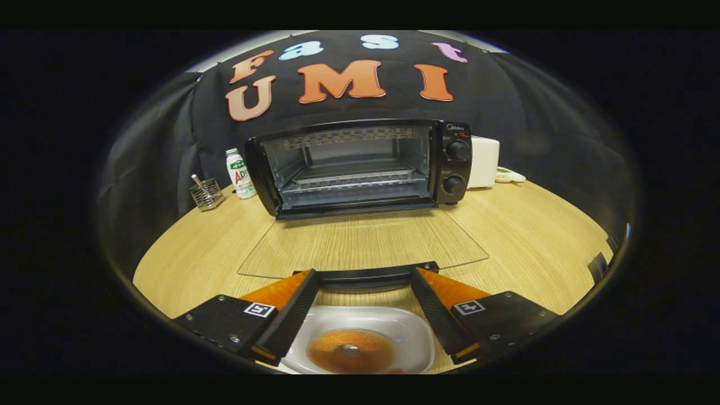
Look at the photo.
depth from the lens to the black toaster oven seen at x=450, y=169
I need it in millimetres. Approximately 273 mm
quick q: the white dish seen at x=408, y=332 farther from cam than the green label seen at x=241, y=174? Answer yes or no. No
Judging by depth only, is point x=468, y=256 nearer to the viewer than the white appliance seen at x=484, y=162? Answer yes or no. Yes
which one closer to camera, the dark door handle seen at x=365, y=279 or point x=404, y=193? The dark door handle seen at x=365, y=279
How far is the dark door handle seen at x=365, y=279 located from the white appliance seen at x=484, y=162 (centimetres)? Approximately 42.3 cm
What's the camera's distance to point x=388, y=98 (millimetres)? Approximately 611 mm
